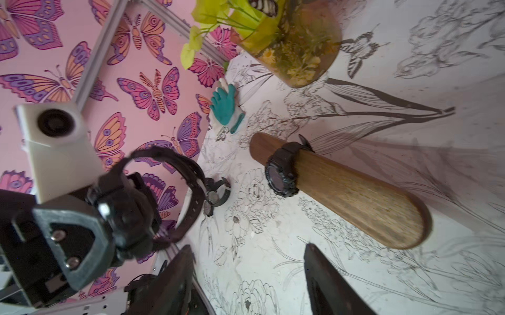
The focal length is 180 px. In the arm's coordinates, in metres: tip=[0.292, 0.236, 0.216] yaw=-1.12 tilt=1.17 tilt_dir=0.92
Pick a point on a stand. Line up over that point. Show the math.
Stand: at (355, 196)
Where the gripper would land: (371, 258)
Error right in the picture ≈ 0.023 m (as if seen from straight overhead; perspective puts the point's pixel left of the landing spot)
Error up in the picture ≈ 0.052 m
Picture right, in the arm's axes = (cos(yaw), sin(yaw)) = (cos(-1.12), sin(-1.12)) = (0.436, -0.900)
Picture up, in the arm's axes = (-sin(yaw), cos(yaw)) = (0.900, 0.436)
Move = error right × picture right + error up × picture up = 0.023 × (0.436, -0.900) + 0.052 × (0.900, 0.436) = (0.057, 0.002) m
Goal = tip + move = (0.292, 0.236) + (0.057, 0.002) = (0.349, 0.238) m
Distance to move = √(0.057² + 0.002²) = 0.057 m
Lined up already (within 0.02 m)? 0.057 ≥ 0.02, so no
